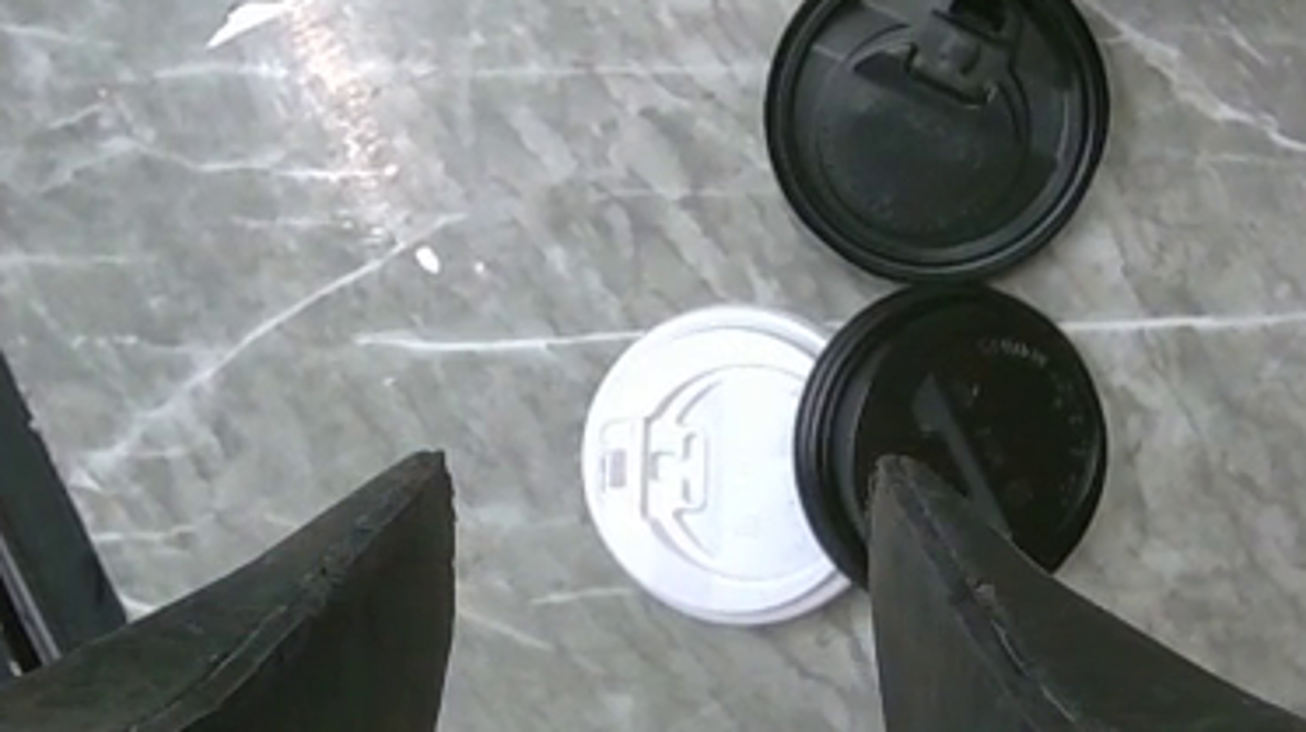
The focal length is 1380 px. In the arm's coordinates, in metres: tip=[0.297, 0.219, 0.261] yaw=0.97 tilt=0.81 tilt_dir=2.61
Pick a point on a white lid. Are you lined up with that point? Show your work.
White lid: at (688, 439)
Where the gripper would land if lowered straight down: (761, 329)
Offset right in the picture ≈ -0.019 m
Offset up in the picture ≈ -0.030 m
Picture right, in the arm's axes = (cos(yaw), sin(yaw)) = (cos(0.97), sin(0.97)) = (0.565, 0.825)
Picture up, in the arm's axes = (-sin(yaw), cos(yaw)) = (-0.825, 0.565)
Move = offset right * picture right + offset up * picture up = -0.019 * (0.565, 0.825) + (-0.030) * (-0.825, 0.565) = (0.014, -0.033) m
New position = tip + move = (0.297, 0.219) + (0.014, -0.033) = (0.311, 0.186) m
Length of the move = sqrt(0.014^2 + (-0.033)^2) = 0.036 m
Lined up (within 0.02 m)? 0.036 >= 0.02, so no
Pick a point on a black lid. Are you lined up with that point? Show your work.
Black lid: at (936, 82)
Where the gripper would land if lowered straight down: (761, 329)
Offset right in the picture ≈ 0.048 m
Offset up in the picture ≈ 0.068 m
Picture right, in the arm's axes = (cos(yaw), sin(yaw)) = (cos(0.97), sin(0.97)) = (0.565, 0.825)
Picture up, in the arm's axes = (-sin(yaw), cos(yaw)) = (-0.825, 0.565)
Move = offset right * picture right + offset up * picture up = 0.048 * (0.565, 0.825) + 0.068 * (-0.825, 0.565) = (-0.029, 0.078) m
New position = tip + move = (0.297, 0.219) + (-0.029, 0.078) = (0.268, 0.297) m
Length of the move = sqrt((-0.029)^2 + 0.078^2) = 0.083 m
Lined up (within 0.02 m)? 0.083 >= 0.02, so no
